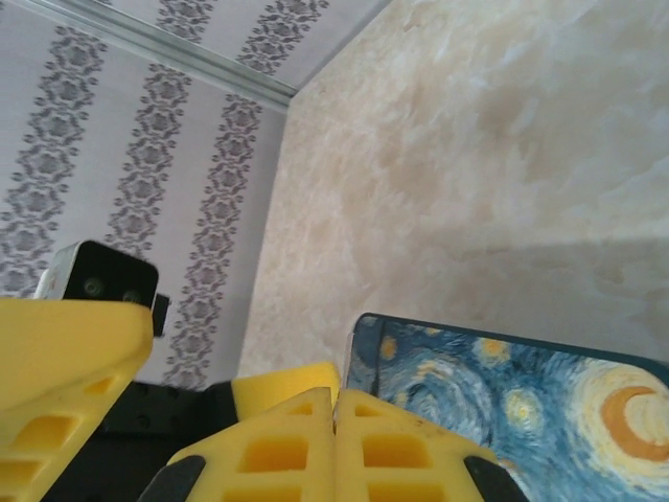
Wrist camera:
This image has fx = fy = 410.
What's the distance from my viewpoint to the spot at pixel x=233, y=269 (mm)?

It's about 739 millimetres away.

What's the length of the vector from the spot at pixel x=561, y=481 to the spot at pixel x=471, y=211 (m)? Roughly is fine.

roughly 0.20 metres

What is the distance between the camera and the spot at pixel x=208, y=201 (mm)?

726 millimetres or so.

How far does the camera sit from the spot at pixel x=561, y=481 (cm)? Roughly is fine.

The camera is 13 centimetres from the spot at pixel x=561, y=481.

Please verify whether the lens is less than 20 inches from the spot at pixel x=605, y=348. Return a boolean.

True

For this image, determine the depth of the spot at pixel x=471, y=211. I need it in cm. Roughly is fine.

Its depth is about 29 centimetres.

